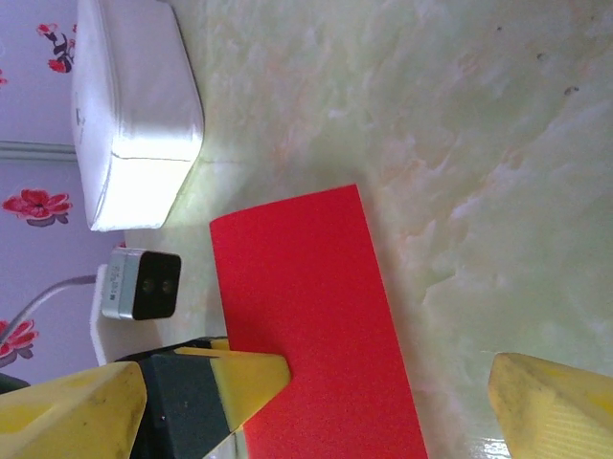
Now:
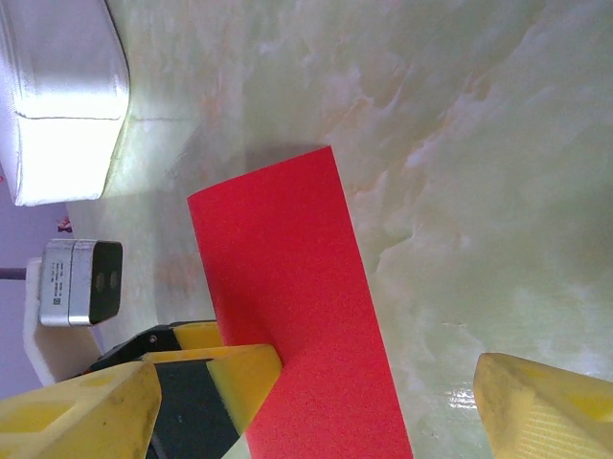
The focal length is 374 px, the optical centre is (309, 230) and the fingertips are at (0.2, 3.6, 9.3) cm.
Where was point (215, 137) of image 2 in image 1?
[281, 182]
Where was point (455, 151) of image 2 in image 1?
[493, 207]
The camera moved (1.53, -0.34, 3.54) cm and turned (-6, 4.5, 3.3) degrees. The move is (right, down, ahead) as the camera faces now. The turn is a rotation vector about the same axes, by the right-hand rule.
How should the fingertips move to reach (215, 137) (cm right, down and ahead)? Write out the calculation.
Match in image 1: (281, 182)
Lens distortion: small
Corrected for the turn = (281, 182) rotated by (6, -4.5, -3.3) degrees = (246, 143)
Shift in x = 246 - 215 = 31 px
Pixels from centre = 246 - 309 = -63 px
Depth = (focal length · move right - pixels from centre · move ahead) / shift = (374 · 1.53 - (-63) · 3.54) / 31 = (572.22 - (-223.02)) / 31 = 795.24 / 31 = 25.7 cm
Right of the camera = (x - centre x) · depth / focal length = (215 - 309) · 25.7 / 374 = -6.5 cm
Down from the camera = (y - centre y) · depth / focal length = (137 - 230) · 25.7 / 374 = -6.4 cm
Offset = (right, down, depth) - fingertips = (-6.5, -6.4, 25.7) - (0.2, 3.6, 9.3) = (-6.7, -10.0, 16.4) cm
Would closing now pinch that exact spot? no
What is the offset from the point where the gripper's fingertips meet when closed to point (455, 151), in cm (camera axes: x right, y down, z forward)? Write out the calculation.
Match in image 1: (493, 207)
Lens distortion: small
Corrected for the turn = (493, 207) rotated by (6, -4.5, -3.3) degrees = (457, 159)
Shift in y = 159 - 151 = 8 px, too small to triangulate
Depth by eye ≈ 13.1 cm
Right of the camera = (x - centre x) · depth / focal length = (455 - 309) · 13.1 / 374 = 5.1 cm
Down from the camera = (y - centre y) · depth / focal length = (151 - 230) · 13.1 / 374 = -2.8 cm
Offset = (right, down, depth) - fingertips = (5.1, -2.8, 13.1) - (0.2, 3.6, 9.3) = (4.9, -6.4, 3.8) cm
Would closing now pinch that exact spot? no
